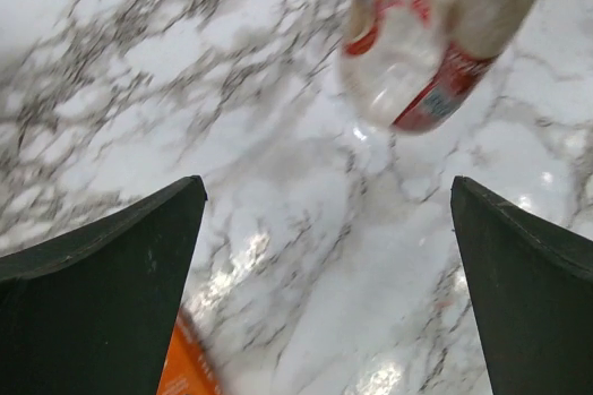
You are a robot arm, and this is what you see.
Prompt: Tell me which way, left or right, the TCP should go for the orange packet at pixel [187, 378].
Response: left

